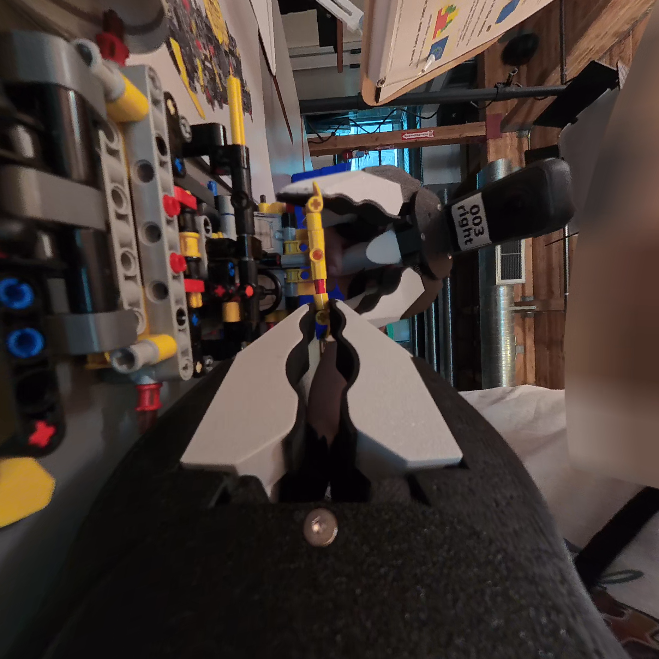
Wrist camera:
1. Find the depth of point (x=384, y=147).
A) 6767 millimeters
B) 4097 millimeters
B) 4097 millimeters
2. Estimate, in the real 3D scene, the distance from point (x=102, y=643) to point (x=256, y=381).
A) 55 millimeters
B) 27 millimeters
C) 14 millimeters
A) 55 millimeters
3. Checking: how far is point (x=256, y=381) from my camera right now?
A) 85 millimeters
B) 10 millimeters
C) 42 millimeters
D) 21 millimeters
A) 85 millimeters
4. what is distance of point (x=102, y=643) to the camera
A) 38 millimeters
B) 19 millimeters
A) 38 millimeters
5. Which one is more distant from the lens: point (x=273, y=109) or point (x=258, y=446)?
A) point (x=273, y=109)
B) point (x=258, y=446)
A) point (x=273, y=109)
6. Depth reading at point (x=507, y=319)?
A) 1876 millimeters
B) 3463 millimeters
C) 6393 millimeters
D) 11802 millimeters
B) 3463 millimeters
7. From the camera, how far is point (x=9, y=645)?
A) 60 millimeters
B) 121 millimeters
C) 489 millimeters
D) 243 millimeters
A) 60 millimeters
